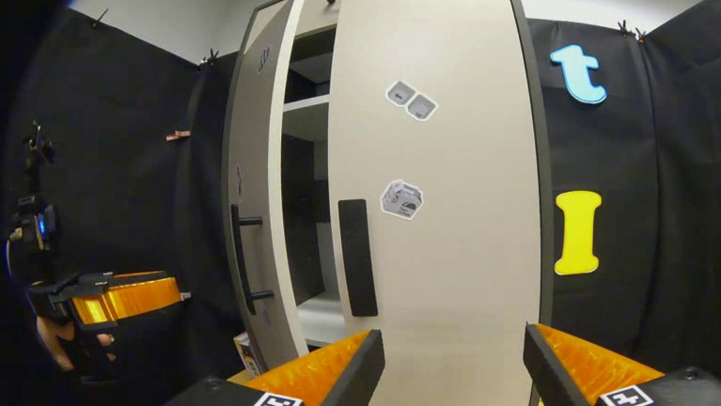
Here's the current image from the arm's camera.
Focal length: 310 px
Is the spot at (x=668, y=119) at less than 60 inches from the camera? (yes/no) yes
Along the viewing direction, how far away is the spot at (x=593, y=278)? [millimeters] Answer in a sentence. The camera is separated from the spot at (x=593, y=278) by 821 millimeters.
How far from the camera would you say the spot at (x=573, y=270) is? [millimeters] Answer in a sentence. From the viewpoint of this photo, the spot at (x=573, y=270) is 853 millimeters away.
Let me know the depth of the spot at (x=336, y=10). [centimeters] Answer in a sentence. The distance between the lens and the spot at (x=336, y=10) is 46.2 centimeters.
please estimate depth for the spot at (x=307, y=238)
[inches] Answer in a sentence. From the viewpoint of this photo, the spot at (x=307, y=238) is 29.2 inches away.
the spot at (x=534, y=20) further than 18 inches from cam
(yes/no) yes
